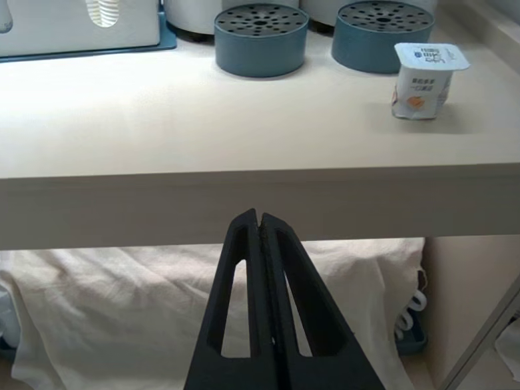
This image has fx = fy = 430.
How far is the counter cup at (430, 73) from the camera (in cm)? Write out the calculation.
Real size ≈ 7.4 cm
Edges: (429, 119), (432, 43)
Apparent size = √((432 − 429)² + (119 − 43)²) = 76 px
Depth = focal length × real size ÷ apparent size = 430 × 7.4 ÷ 76 = 41.9 cm
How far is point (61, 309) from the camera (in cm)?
74.3
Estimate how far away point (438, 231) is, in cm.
47.2
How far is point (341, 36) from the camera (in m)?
0.55
